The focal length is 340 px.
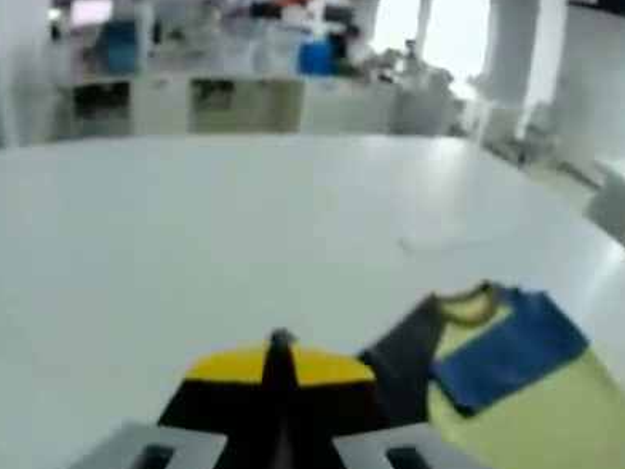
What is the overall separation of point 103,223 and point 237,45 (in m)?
1.919

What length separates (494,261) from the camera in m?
0.574

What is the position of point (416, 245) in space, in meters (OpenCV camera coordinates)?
(0.185, 0.022, 0.588)

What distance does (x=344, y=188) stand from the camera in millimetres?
741

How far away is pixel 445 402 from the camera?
323mm

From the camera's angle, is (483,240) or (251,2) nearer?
(483,240)

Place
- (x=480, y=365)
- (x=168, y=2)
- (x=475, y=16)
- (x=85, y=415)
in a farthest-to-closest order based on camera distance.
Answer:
(x=168, y=2) → (x=475, y=16) → (x=480, y=365) → (x=85, y=415)

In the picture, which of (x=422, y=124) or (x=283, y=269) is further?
(x=422, y=124)

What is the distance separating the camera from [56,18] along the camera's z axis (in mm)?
3338

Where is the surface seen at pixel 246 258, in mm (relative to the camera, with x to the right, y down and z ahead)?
(-96, 36, 498)

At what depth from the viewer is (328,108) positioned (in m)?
2.339

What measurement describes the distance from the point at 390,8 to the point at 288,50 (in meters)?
4.528

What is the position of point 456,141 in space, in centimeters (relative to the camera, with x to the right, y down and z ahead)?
(57.4, -34.8, 122.3)

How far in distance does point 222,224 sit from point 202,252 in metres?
0.083

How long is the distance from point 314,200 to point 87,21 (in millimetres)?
4773

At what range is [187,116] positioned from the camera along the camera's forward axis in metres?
2.100

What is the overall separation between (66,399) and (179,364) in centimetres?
13.5

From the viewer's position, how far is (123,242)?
1.557 feet

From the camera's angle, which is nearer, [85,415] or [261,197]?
[85,415]

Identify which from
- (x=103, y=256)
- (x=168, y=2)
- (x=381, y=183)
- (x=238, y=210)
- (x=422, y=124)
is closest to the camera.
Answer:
(x=103, y=256)

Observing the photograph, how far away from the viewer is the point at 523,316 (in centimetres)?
45.0

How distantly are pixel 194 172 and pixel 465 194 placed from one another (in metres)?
0.665

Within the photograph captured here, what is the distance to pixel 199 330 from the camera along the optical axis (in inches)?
14.74
